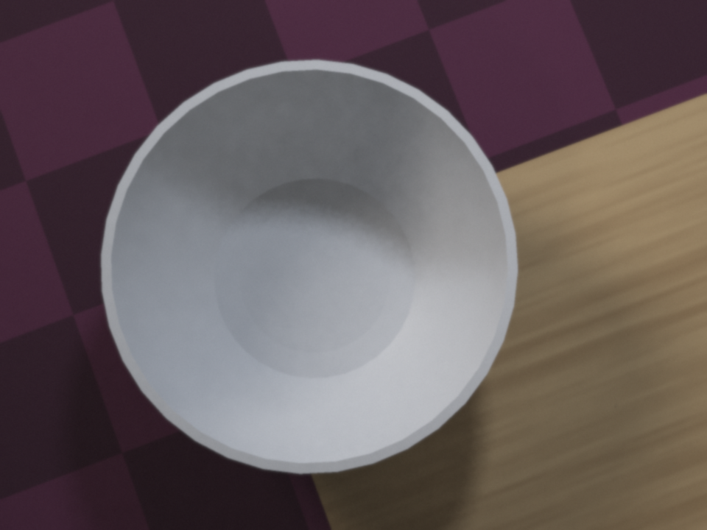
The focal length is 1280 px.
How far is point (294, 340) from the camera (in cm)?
41.6
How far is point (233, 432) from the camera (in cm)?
38.5
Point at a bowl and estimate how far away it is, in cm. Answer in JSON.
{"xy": [309, 266], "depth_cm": 41.9}
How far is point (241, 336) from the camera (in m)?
0.415
